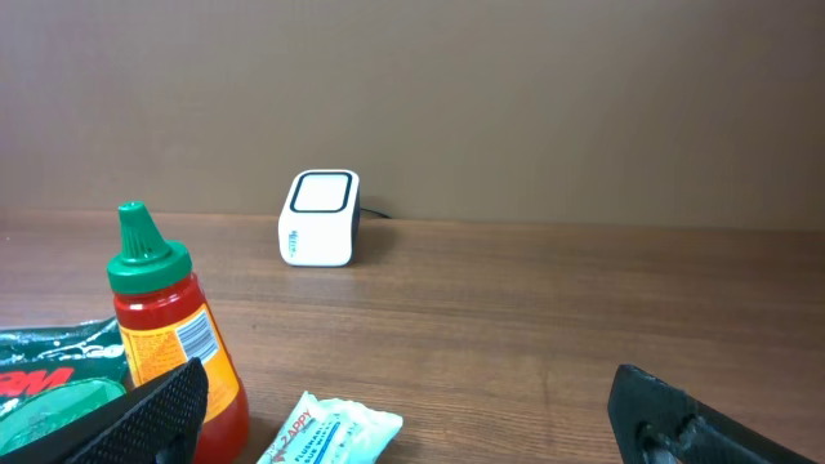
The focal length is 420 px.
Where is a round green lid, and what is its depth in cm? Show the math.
Location: (150, 264)
Endpoints: (149, 215), (149, 291)
Size in the image = 291 - 215 = 76 px
True size ≈ 4.1 cm
Distance = focal length * true size / size in the image = 420 * 4.1 / 76 = 22.7 cm
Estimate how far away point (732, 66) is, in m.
0.505
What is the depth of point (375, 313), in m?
0.430
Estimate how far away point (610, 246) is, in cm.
55.3
